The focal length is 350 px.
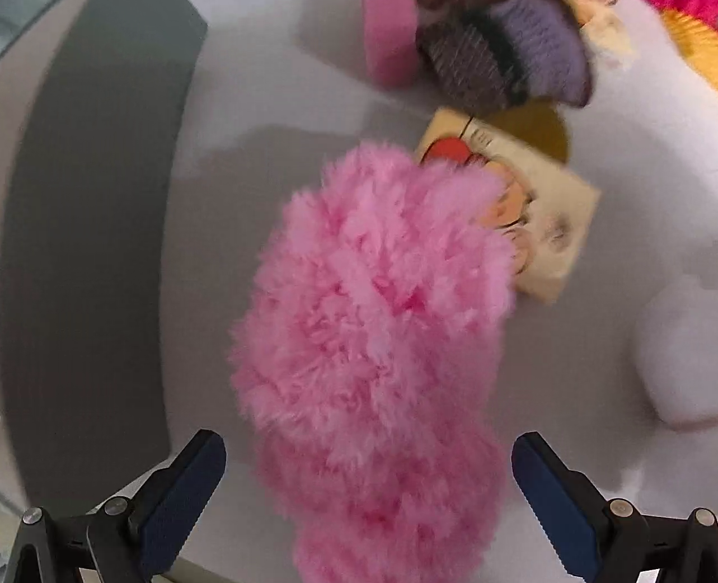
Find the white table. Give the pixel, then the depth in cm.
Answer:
[263, 92], 14.8 cm

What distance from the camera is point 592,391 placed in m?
0.116

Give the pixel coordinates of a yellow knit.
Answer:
[716,64]

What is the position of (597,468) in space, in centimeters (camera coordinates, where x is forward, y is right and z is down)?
(11.1, 10.7, 7.5)

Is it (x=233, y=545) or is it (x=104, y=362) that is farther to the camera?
(x=233, y=545)

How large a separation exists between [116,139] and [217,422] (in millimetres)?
136

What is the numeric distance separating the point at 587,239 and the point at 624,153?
0.184 feet

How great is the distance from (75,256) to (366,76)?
0.145 metres

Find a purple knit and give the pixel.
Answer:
[537, 41]

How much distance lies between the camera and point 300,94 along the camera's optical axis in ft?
0.474

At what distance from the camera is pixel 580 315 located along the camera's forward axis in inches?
4.70

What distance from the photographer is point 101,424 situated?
0.340 feet

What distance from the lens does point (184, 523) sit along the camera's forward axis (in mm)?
67

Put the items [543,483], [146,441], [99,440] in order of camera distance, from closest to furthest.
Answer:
[543,483]
[99,440]
[146,441]

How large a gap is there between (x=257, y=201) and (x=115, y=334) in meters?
0.085

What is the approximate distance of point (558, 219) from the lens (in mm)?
104

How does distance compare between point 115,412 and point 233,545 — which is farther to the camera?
point 233,545

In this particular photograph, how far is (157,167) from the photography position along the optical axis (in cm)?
14.3

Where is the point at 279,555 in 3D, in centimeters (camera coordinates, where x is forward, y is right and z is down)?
(13.0, -4.1, 12.9)

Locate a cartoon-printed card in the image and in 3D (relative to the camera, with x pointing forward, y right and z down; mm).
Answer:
[548,215], at (104, 65, -28)

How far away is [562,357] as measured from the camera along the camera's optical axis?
0.391ft

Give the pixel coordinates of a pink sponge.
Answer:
(389, 24)
